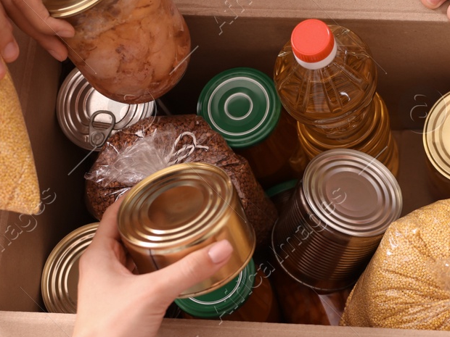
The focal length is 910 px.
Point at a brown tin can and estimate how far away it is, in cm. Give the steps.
Location: (335, 219)
Opposite edges: (298, 281), (373, 157)
Apparent span = √((373 - 298)² + (281 - 157)²) = 145 px
Real span ≈ 10.9 cm
Distance from the camera = focal length × real span / apparent span = 910 × 10.9 / 145 = 68.4 cm
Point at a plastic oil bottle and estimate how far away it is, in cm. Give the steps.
Location: (333, 92)
Opposite edges: (296, 26), (395, 173)
Apparent span = √((395 - 296)² + (173 - 26)²) = 177 px
Real span ≈ 13.1 cm
Distance from the camera = focal length × real span / apparent span = 910 × 13.1 / 177 = 67.4 cm
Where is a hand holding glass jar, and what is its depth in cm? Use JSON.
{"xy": [114, 12], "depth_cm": 59.0}
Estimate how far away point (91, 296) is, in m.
0.60
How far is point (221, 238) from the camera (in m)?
0.58
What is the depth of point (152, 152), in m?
0.66
